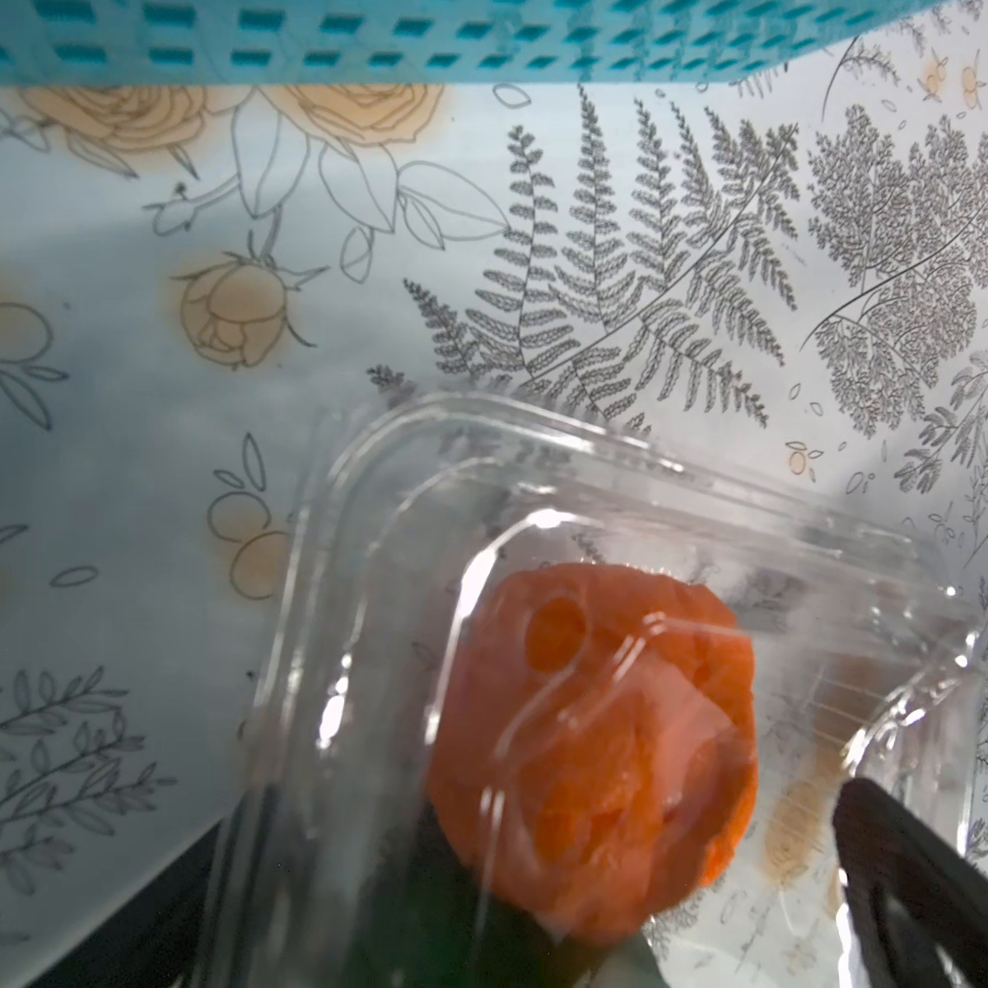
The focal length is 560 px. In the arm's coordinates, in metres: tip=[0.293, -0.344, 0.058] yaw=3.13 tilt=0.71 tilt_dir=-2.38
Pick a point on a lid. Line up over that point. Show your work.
Lid: at (722, 653)
Going straight down, the gripper lands at: (558, 805)
Gap right in the image ≈ 0.029 m
Gap up in the image ≈ 0.022 m
Image right, in the arm's axes = (cos(yaw), sin(yaw)) = (cos(3.13), sin(3.13)) = (-1.000, 0.012)
Image up, in the arm's axes = (-sin(yaw), cos(yaw)) = (-0.012, -1.000)
Move = gap right · image right + gap up · image up = 0.029 · (-1.000, 0.012) + 0.022 · (-0.012, -1.000) = (-0.029, -0.022) m
Target = tip + move = (0.293, -0.344) + (-0.029, -0.022) = (0.264, -0.366) m
Length of the move = √((-0.029)² + (-0.022)²) = 0.036 m
Lined up already (within 0.02 m)? 0.036 ≥ 0.02, so no
